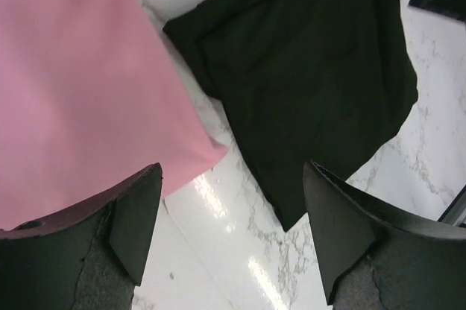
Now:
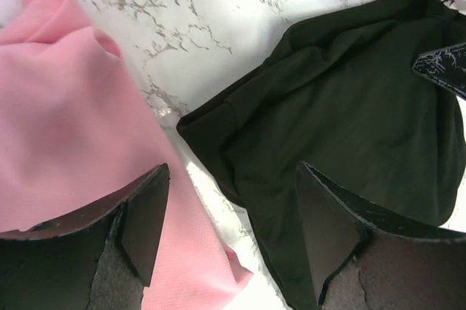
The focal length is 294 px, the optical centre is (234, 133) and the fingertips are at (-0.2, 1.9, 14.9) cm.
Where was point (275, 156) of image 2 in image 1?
[241, 55]
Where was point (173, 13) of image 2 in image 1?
out of view
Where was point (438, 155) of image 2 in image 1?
[381, 65]
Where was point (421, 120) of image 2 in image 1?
[363, 36]
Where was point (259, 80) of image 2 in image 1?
out of view
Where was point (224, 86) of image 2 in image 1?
[197, 3]
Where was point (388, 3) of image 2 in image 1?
out of view
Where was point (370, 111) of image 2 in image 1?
[318, 27]
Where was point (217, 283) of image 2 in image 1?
[200, 153]
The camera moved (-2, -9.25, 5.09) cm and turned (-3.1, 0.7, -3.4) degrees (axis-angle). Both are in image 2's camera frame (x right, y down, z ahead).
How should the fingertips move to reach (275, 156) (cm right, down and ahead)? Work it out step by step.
Same point in image 1: (241, 55)
Lens distortion: small
With the camera's turn undone = (241, 55) rotated by (3.1, -0.7, 3.4) degrees = (243, 38)
Shift in y = 38 - 156 = -118 px
Pixels from centre = 38 - 133 = -95 px
Depth = (focal length * move down - pixels from centre * move ahead) / shift = (294 * (-9.25) - (-95) * 5.09) / (-118) = (-2719.5 - (-483.55)) / (-118) = -2235.95 / (-118) = 18.9 cm
Right of the camera = (x - centre x) * depth / focal length = (275 - 234) * 18.9 / 294 = 2.6 cm
Down from the camera = (y - centre y) * depth / focal length = (156 - 133) * 18.9 / 294 = 1.5 cm
Offset = (right, down, depth) - fingertips = (2.6, 1.5, 18.9) - (-0.2, 1.9, 14.9) = (2.8, -0.4, 4.0) cm
If I closed now, would that point be between the fingertips? no
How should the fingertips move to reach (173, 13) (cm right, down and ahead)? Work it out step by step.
Same point in image 1: out of view, so can't triangulate
Estimated depth: about 16.7 cm
Right of the camera = (x - centre x) * depth / focal length = (173 - 234) * 16.7 / 294 = -3.5 cm
Down from the camera = (y - centre y) * depth / focal length = (13 - 133) * 16.7 / 294 = -6.8 cm
Offset = (right, down, depth) - fingertips = (-3.5, -6.8, 16.7) - (-0.2, 1.9, 14.9) = (-3.3, -8.7, 1.8) cm
If I closed now, would that point be between the fingertips? no
